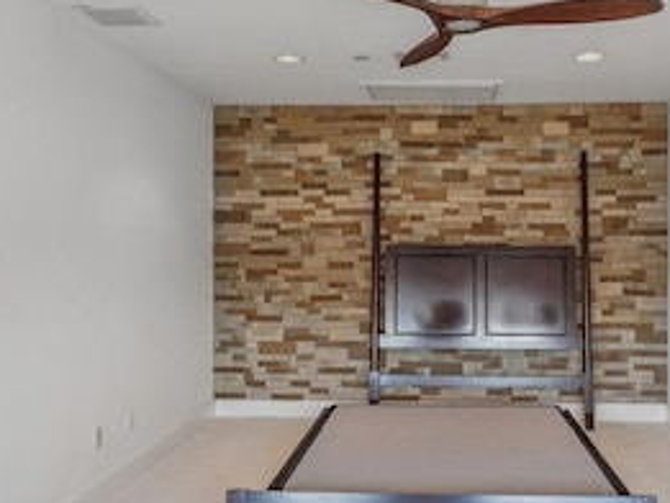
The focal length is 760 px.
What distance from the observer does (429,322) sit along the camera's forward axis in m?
5.43

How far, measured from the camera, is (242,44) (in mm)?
4116

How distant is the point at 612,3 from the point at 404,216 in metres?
3.47

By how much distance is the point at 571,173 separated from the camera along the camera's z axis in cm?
556

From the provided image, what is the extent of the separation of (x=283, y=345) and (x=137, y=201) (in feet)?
6.03

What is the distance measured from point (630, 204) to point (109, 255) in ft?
12.0

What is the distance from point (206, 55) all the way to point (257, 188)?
1683mm

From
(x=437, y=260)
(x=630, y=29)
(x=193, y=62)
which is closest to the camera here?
(x=630, y=29)

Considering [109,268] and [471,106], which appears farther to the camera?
[471,106]

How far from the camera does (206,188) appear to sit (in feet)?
19.3

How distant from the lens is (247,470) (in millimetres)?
4622

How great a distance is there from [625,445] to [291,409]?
8.12 feet

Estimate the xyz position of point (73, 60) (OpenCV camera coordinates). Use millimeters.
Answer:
(-1238, -925, 3813)

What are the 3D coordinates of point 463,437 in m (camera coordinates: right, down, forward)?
(0.65, 0.92, 3.73)

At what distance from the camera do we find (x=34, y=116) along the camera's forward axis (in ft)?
11.4

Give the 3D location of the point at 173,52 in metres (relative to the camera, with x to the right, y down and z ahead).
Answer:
(-0.88, -1.12, 4.36)

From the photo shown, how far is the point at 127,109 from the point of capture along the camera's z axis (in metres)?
4.44

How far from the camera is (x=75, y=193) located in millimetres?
3878

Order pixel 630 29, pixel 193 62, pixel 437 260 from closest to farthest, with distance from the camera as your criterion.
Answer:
pixel 630 29 → pixel 193 62 → pixel 437 260

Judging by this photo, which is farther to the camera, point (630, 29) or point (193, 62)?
point (193, 62)

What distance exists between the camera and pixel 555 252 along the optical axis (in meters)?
5.35

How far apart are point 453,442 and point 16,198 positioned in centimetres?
223

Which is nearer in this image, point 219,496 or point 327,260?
point 219,496
